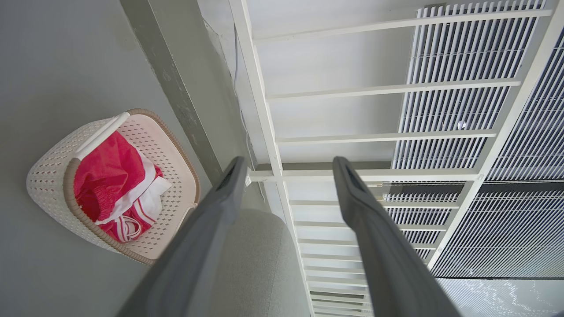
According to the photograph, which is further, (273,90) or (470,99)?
(273,90)

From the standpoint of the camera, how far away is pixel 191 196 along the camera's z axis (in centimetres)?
54.5

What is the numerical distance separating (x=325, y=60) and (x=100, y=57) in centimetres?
75.2

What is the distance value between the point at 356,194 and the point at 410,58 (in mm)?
851

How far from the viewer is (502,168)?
993mm

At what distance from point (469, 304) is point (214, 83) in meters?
2.386

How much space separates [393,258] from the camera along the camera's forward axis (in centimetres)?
6.1

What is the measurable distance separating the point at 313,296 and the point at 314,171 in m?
1.320

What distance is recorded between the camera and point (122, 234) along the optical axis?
0.450 meters

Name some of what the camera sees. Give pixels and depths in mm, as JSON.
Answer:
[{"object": "basket", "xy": [48, 176], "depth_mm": 282}]

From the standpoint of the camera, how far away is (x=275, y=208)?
4.680 feet

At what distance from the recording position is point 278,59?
36.26 inches

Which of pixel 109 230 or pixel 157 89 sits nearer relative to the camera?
pixel 109 230

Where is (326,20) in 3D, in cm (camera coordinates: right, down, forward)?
(16.6, -48.6, 79.1)

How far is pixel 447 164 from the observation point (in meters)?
0.926

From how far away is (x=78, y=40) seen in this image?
1.346ft

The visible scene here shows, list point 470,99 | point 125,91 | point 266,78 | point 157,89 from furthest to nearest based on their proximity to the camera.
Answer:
1. point 266,78
2. point 470,99
3. point 157,89
4. point 125,91

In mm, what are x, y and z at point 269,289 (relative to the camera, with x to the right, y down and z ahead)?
(-32, 362, 558)
